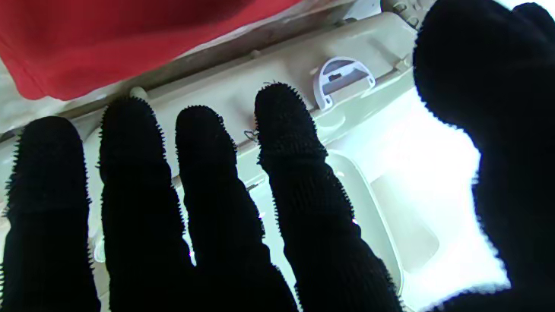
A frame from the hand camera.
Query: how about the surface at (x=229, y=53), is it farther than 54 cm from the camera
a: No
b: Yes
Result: a: No
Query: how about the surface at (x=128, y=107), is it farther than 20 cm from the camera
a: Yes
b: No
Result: b: No
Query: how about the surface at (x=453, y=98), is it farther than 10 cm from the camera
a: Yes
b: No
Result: b: No
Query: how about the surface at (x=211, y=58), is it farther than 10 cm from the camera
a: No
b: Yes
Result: b: Yes
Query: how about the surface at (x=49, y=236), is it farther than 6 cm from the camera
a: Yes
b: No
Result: a: Yes
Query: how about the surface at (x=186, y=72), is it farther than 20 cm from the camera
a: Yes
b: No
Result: a: Yes
